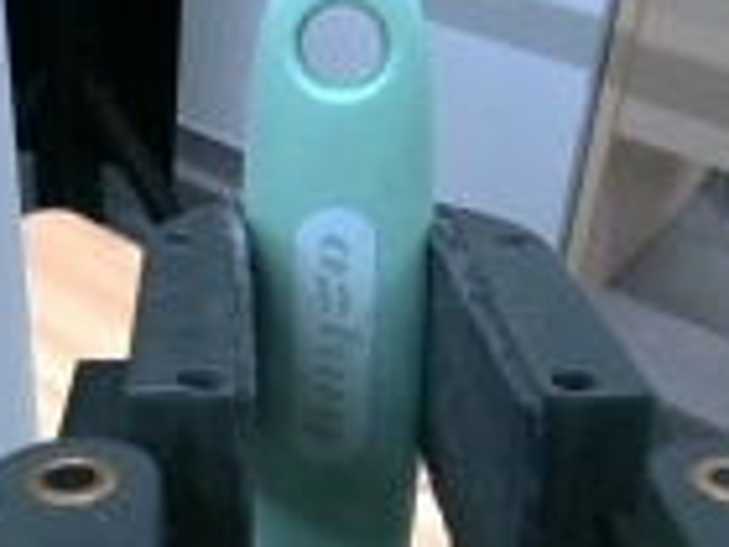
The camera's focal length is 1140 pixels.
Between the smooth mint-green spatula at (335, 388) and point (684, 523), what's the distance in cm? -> roughly 4.7 cm
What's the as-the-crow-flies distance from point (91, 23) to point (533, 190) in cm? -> roughly 68.4 cm
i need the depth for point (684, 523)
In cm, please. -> roughly 6.7 cm
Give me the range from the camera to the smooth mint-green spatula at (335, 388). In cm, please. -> roughly 10.9 cm
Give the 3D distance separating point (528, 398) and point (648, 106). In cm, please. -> roughly 153.6 cm
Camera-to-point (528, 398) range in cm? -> roughly 7.8 cm
